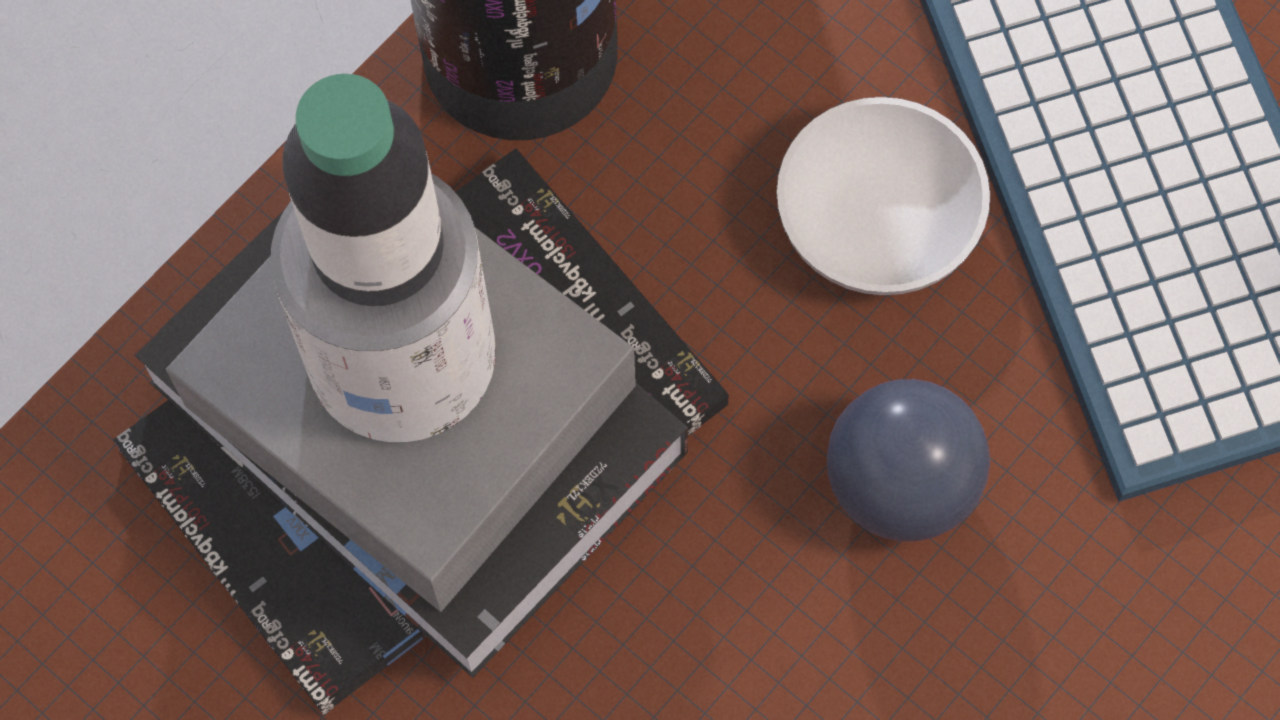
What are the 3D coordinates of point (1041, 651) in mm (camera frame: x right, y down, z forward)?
(166, 120, 1103)

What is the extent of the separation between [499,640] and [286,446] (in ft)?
0.409

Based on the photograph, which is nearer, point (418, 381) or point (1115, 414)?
point (418, 381)

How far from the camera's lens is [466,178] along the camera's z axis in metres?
1.180

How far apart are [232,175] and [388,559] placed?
0.841 m

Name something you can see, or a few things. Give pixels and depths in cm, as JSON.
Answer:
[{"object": "ball", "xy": [908, 460], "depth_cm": 106.4}]

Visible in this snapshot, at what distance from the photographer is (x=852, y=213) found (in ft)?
3.830

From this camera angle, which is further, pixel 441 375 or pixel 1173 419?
pixel 1173 419

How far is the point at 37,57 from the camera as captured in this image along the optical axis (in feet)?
6.151

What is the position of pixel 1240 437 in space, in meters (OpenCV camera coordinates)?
(0.252, 0.033, 1.119)

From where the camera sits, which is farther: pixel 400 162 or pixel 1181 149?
pixel 1181 149

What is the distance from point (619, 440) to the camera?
3.562 feet

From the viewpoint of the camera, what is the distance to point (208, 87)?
1.865m

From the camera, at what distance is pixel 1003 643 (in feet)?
3.622

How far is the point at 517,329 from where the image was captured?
41.47 inches

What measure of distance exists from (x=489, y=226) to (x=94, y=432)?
0.626 ft

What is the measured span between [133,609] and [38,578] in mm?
43

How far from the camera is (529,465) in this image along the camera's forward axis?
1034mm
